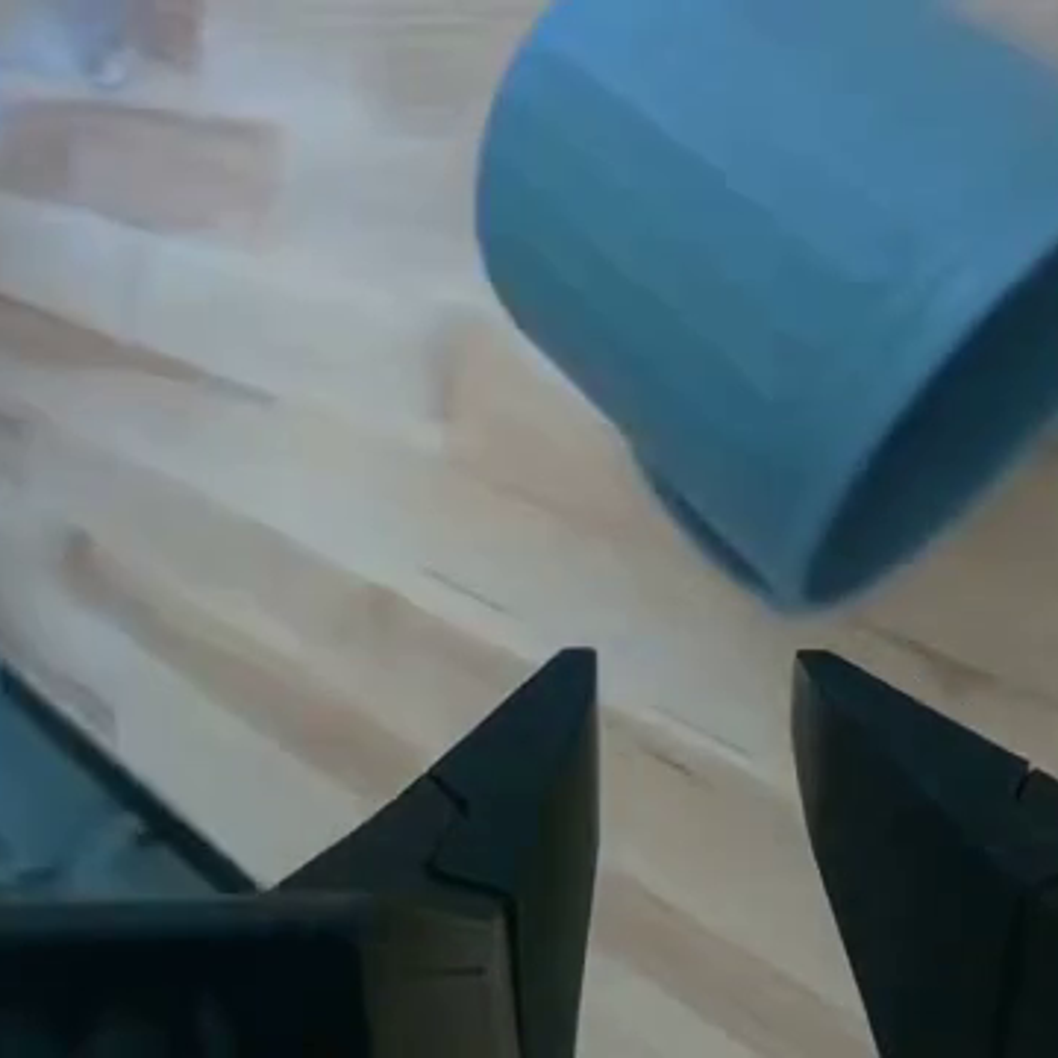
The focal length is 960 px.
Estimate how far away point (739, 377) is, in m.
0.121
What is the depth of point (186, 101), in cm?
32.6
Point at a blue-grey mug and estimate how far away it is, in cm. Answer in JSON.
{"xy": [830, 224], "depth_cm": 11.4}
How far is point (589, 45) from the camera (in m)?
0.133
